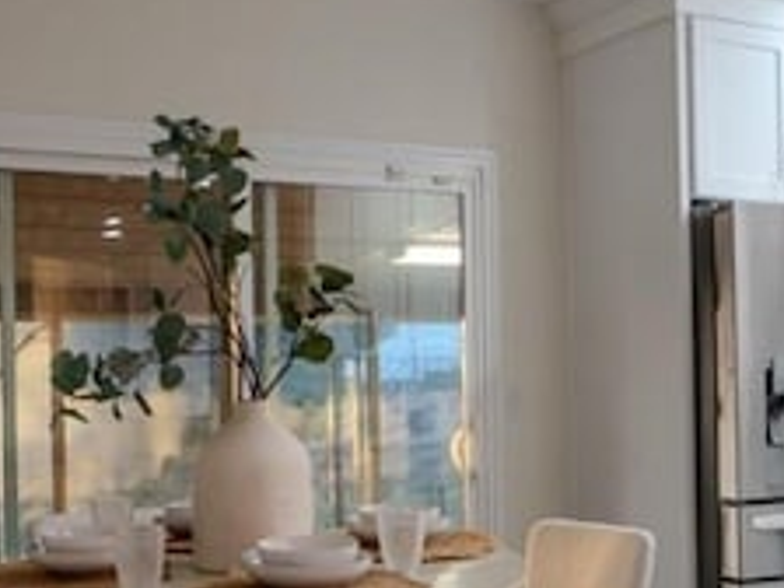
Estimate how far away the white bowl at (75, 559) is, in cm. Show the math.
Endpoints: (37, 563), (114, 560)
Physical size ≈ 14.4 cm
Size in pixels = √((114 - 37)² + (563 - 560)²) = 77 px
Focal length ≈ 1130 px
Distance from the camera = focal length × physical size / size in pixels = 1130 × 14.4 / 77 = 211.3 cm
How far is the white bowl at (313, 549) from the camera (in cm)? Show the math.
Endpoints: (250, 551), (361, 547)
Physical size ≈ 18.0 cm
Size in pixels = √((361 - 250)² + (551 - 547)²) = 111 px
Distance from the camera = focal length × physical size / size in pixels = 1130 × 18.0 / 111 = 183.2 cm
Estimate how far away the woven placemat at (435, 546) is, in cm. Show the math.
Endpoints: (361, 547), (494, 544)
Physical size ≈ 28.1 cm
Size in pixels = √((494 - 361)² + (547 - 544)²) = 133 px
Distance from the camera = focal length × physical size / size in pixels = 1130 × 28.1 / 133 = 238.7 cm
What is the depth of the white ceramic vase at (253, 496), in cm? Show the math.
Endpoints: (235, 405), (234, 570)
Physical size ≈ 31.6 cm
Size in pixels = √((235 - 234)² + (570 - 405)²) = 165 px
Distance from the camera = focal length × physical size / size in pixels = 1130 × 31.6 / 165 = 216.4 cm
